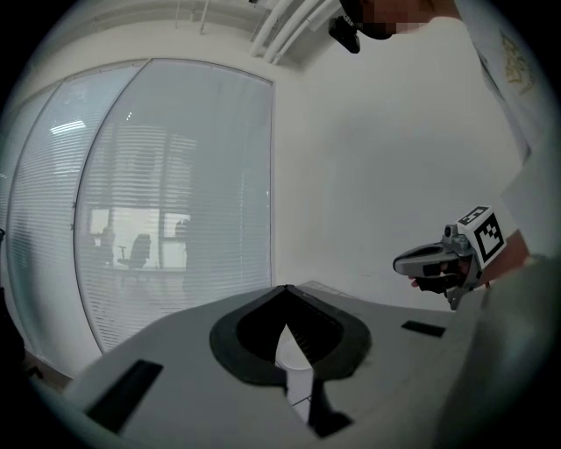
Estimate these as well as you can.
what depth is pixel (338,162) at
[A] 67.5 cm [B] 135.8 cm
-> A
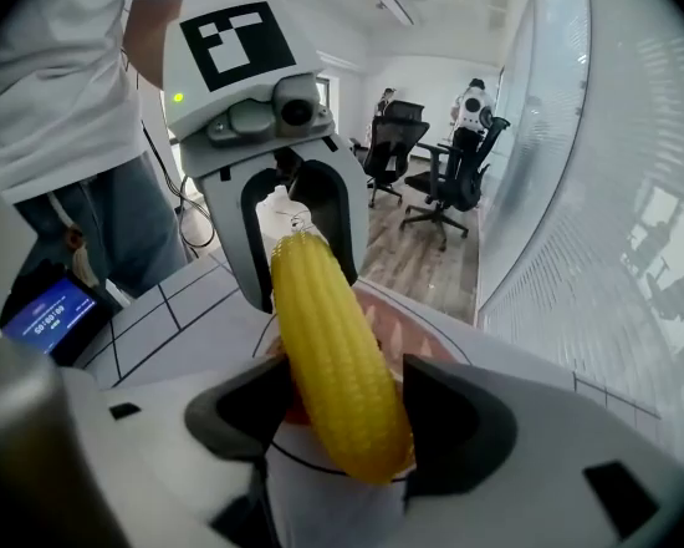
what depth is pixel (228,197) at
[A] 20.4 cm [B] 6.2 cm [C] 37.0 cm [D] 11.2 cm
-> D
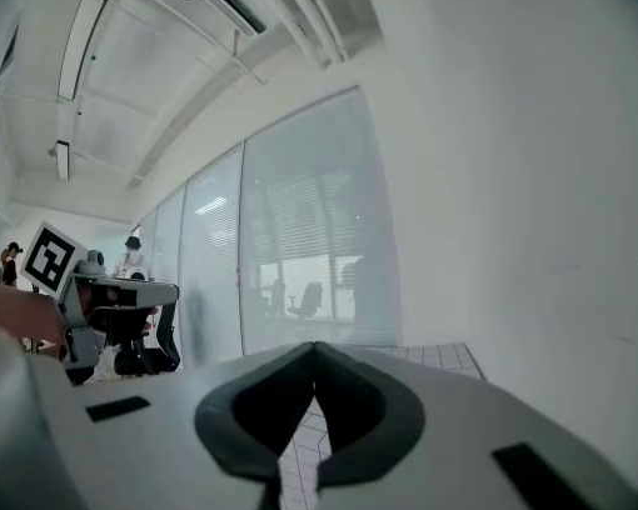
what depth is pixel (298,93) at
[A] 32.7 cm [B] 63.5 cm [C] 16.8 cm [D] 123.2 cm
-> D
